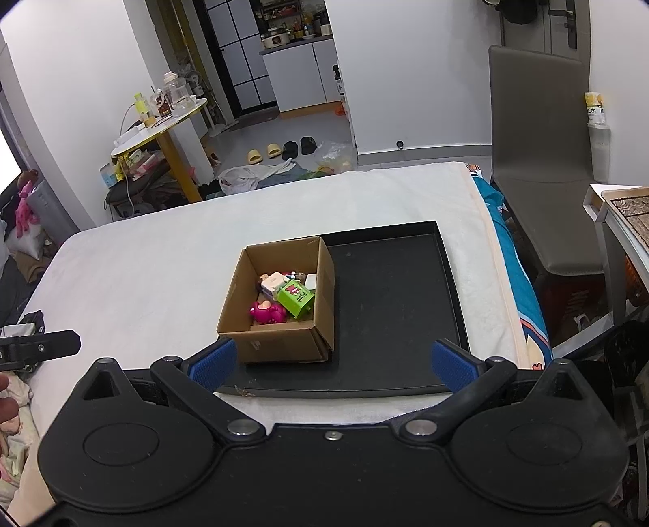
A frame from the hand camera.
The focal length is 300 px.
Q: From the camera, how far is the point at [290, 168]?
A: 1927 mm
B: 10100 mm
C: 5814 mm
D: 3347 mm
A: A
Q: quick check: the point at [287, 283] or the point at [317, 40] closer to cam?
A: the point at [317, 40]
B: the point at [287, 283]
A: B
Q: Which object has the greater depth, the point at [76, 285] or the point at [568, 117]?
A: the point at [568, 117]
B: the point at [76, 285]
A: B
Q: How far off is the point at [552, 438] from whoever took this picture?
A: 29 mm
B: 44 mm
A: B
